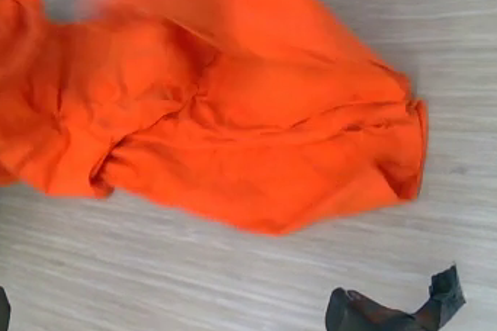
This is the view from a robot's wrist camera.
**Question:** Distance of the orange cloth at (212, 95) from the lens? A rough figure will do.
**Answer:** about 472 mm

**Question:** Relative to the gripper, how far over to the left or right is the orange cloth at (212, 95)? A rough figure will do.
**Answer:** 33 mm to the right

